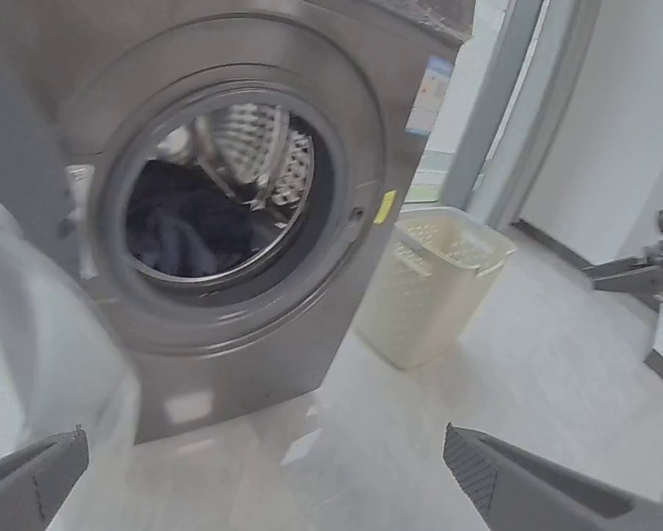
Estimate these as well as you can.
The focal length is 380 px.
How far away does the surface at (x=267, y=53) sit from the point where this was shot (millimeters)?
Around 340 millimeters.
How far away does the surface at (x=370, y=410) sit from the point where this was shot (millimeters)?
Around 867 millimeters.
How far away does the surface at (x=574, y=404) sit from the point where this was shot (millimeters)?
Around 1124 millimeters.
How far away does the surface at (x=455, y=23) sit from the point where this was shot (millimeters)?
Around 444 millimeters.
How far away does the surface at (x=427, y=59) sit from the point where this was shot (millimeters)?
Around 463 millimeters.
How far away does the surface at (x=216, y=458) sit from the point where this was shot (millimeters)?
Around 642 millimeters.
